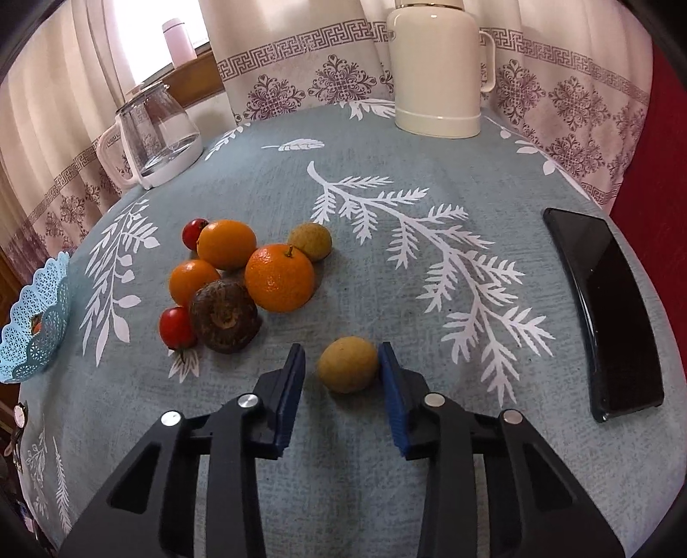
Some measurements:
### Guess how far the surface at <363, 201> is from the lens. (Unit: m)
0.208 m.

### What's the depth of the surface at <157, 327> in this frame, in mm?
Roughly 167 mm from the viewpoint.

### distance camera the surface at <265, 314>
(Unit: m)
The camera is 0.156 m from the surface at <265, 314>.

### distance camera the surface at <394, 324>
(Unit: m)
0.137 m, roughly.

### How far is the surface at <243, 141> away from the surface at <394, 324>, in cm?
~41.8 cm

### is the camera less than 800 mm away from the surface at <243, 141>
Yes

